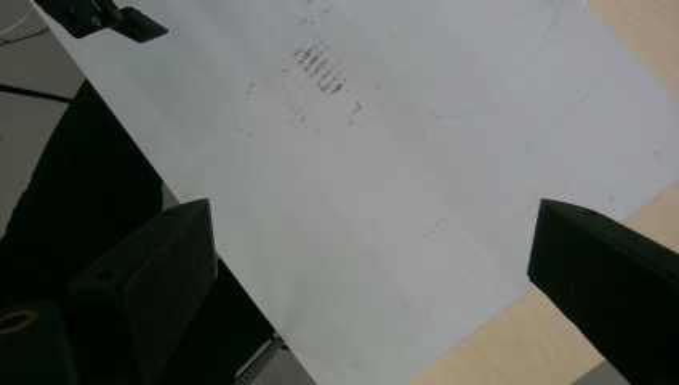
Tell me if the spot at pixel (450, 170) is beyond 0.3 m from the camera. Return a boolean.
True

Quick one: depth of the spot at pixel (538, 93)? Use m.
0.382

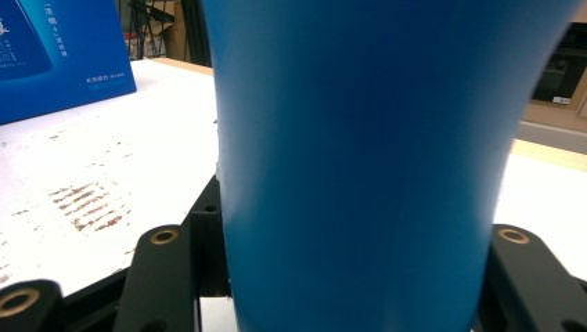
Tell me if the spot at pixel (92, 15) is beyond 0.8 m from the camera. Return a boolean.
False

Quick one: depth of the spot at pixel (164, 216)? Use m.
0.196

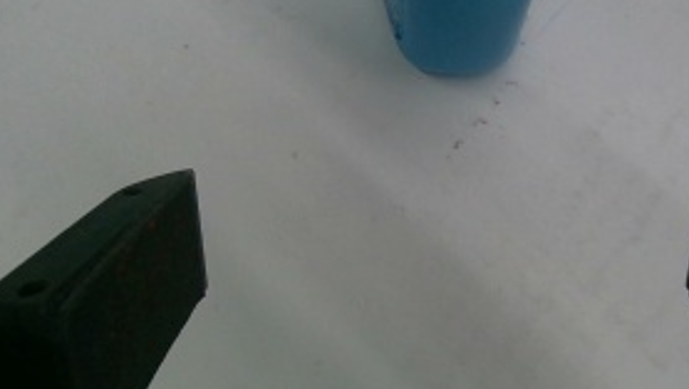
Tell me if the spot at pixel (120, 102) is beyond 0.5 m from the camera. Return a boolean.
False

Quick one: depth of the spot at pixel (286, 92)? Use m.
0.198

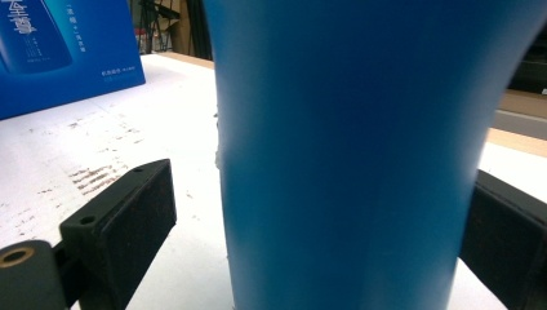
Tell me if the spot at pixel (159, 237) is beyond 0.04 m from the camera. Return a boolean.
True

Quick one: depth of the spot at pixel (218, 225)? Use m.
0.179

